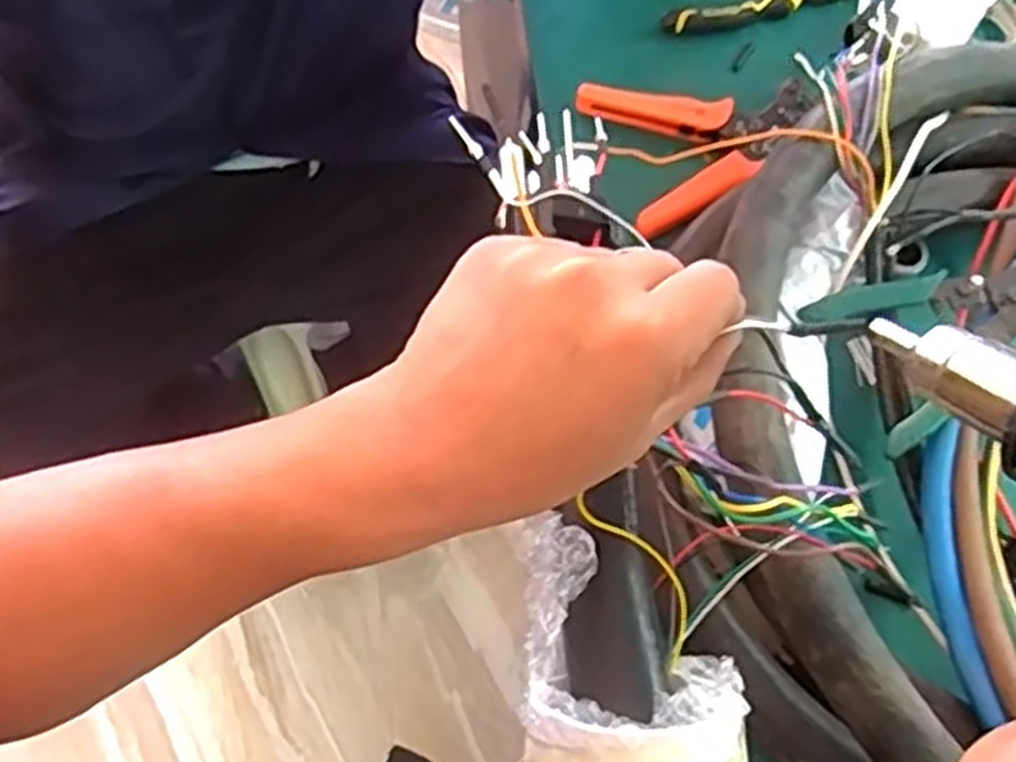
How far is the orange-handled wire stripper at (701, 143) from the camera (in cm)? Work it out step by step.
Edges: (574, 102), (815, 102)
Physical size ~ 17.5 cm
Size in pixels = 815 - 574 = 241 px
Focal length ~ 930 px
Depth = focal length * physical size / size in pixels = 930 * 17.5 / 241 = 67.5 cm
